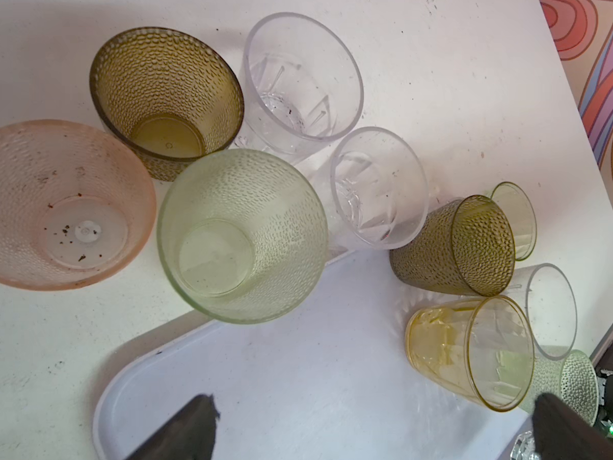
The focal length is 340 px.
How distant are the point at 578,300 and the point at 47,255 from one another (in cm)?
60.5

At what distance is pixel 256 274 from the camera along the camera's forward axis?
0.266m

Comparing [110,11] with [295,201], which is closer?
[295,201]

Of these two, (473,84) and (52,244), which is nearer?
(52,244)

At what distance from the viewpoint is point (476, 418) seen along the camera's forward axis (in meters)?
0.343

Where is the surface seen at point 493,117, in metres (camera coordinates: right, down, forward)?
(0.263, -0.148, 0.435)

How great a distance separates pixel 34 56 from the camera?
25.7 centimetres

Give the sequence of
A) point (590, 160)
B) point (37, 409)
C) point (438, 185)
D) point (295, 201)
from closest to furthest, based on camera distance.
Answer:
point (295, 201) < point (37, 409) < point (438, 185) < point (590, 160)

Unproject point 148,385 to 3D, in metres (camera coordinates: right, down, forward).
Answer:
(-0.097, 0.093, 0.247)

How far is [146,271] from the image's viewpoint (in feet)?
0.852

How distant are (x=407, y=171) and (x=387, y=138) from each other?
0.103 feet

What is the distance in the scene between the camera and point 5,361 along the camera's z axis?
0.751ft

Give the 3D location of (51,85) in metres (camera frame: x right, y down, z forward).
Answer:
(-0.160, -0.088, 0.258)

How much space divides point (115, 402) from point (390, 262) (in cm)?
22.8

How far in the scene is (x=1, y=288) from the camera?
0.234 metres

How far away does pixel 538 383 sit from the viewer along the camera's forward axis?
0.301 metres

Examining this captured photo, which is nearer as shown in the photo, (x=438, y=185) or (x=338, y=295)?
(x=338, y=295)

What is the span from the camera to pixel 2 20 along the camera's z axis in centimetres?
25.4

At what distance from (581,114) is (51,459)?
835 millimetres

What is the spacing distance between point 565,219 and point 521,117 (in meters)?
0.166

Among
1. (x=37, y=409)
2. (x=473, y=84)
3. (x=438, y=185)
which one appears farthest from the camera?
(x=473, y=84)

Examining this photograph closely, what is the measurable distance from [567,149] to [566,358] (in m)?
0.372

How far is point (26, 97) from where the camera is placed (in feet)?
0.827
